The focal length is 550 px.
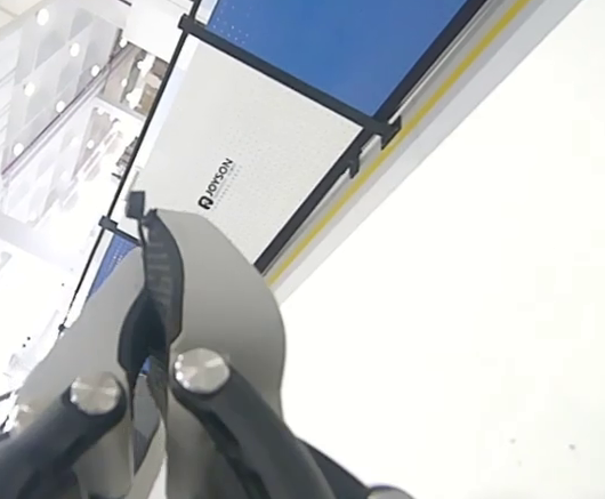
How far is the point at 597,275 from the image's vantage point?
282 millimetres

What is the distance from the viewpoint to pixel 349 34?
2439mm

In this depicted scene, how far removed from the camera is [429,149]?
220.1 centimetres

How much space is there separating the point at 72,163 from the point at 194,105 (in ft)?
26.85

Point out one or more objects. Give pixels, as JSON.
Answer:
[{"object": "thin black zip tie", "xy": [137, 204]}]

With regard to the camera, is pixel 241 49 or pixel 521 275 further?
pixel 241 49

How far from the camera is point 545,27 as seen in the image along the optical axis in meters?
1.95

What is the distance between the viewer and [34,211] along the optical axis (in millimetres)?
9255

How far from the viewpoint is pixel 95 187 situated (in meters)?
9.67

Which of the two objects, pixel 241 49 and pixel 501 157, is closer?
pixel 501 157

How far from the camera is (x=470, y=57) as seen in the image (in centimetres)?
231.8

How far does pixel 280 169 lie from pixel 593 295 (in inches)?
102.10

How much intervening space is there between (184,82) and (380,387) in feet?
7.99

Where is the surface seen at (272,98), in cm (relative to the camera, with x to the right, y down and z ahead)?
(-16.6, -74.2, 258.5)

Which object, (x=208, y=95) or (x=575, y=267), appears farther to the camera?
(x=208, y=95)

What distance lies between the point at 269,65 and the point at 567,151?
231.4 cm

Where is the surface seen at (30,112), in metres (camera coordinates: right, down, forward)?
(-5.413, -2.818, 9.326)

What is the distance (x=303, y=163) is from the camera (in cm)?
280.1
